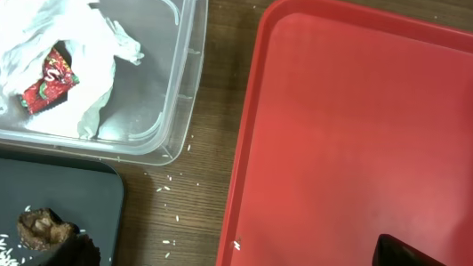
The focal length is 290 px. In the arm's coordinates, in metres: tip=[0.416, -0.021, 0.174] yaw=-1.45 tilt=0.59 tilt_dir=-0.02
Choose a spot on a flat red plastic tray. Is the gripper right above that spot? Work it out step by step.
Flat red plastic tray: pixel (360, 120)
Where the gripper would land: (216, 207)
Error right in the picture ≈ 0.147 m
Error up in the picture ≈ 0.089 m
Picture right, in the arm's axes = (cos(yaw), sin(yaw)) = (cos(-1.45), sin(-1.45)) = (0.121, -0.993)
Picture up, in the arm's axes = (-sin(yaw), cos(yaw)) = (0.993, 0.121)
Move = error right · picture right + error up · picture up = 0.147 · (0.121, -0.993) + 0.089 · (0.993, 0.121) = (0.106, -0.135) m
New position = tip + move = (0.416, -0.021) + (0.106, -0.135) = (0.522, -0.156) m
Distance to move = √(0.106² + (-0.135)²) = 0.172 m
Lined up (within 0.02 m)? 0.172 ≥ 0.02, so no
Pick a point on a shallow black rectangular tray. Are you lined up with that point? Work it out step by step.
Shallow black rectangular tray: pixel (103, 210)
Where the gripper would land: (216, 207)
Error right in the picture ≈ -0.103 m
Error up in the picture ≈ -0.003 m
Picture right, in the arm's axes = (cos(yaw), sin(yaw)) = (cos(-1.45), sin(-1.45)) = (0.121, -0.993)
Picture up, in the arm's axes = (-sin(yaw), cos(yaw)) = (0.993, 0.121)
Move = error right · picture right + error up · picture up = -0.103 · (0.121, -0.993) + (-0.003) · (0.993, 0.121) = (-0.015, 0.102) m
New position = tip + move = (0.416, -0.021) + (-0.015, 0.102) = (0.401, 0.081) m
Distance to move = √((-0.015)² + 0.102²) = 0.103 m
Lined up (within 0.02 m)? 0.103 ≥ 0.02, so no
